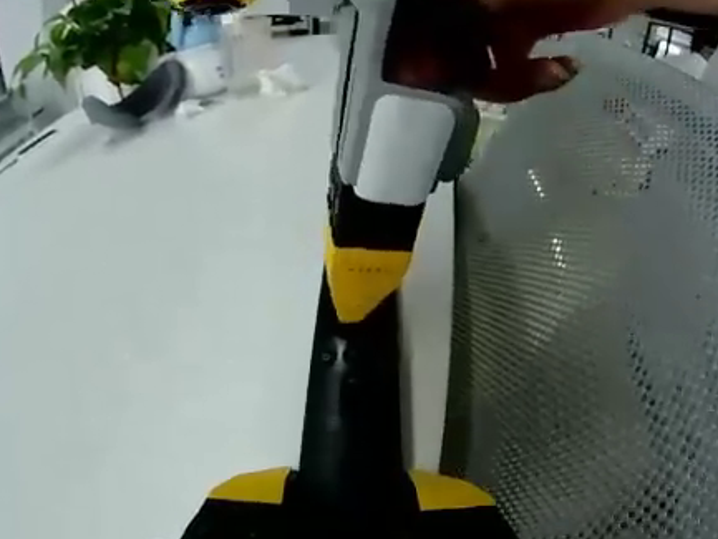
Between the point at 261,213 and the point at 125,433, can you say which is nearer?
the point at 125,433

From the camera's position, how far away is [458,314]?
19.8cm

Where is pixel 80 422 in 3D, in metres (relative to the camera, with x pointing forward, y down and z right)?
(0.124, 0.075, -0.143)

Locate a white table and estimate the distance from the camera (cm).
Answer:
(88,350), 15.5 cm

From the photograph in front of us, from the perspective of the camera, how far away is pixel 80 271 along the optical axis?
20.5 cm

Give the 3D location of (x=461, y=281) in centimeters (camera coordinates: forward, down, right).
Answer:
(21.1, 0.7, 6.4)

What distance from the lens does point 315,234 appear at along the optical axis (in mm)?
223

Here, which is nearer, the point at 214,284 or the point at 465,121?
the point at 465,121

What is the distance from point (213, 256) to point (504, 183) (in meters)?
0.197

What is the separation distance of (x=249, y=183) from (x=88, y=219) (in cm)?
16.6

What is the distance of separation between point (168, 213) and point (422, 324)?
213mm

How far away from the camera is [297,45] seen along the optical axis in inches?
36.03

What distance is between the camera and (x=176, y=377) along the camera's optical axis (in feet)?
0.485

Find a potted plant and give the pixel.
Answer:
(113,32)

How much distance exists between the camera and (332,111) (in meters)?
0.399

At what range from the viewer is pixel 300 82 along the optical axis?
0.486 metres

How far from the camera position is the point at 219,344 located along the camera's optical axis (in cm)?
16.3

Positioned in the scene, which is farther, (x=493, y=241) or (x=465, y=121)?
(x=493, y=241)

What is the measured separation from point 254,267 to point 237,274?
0.011m
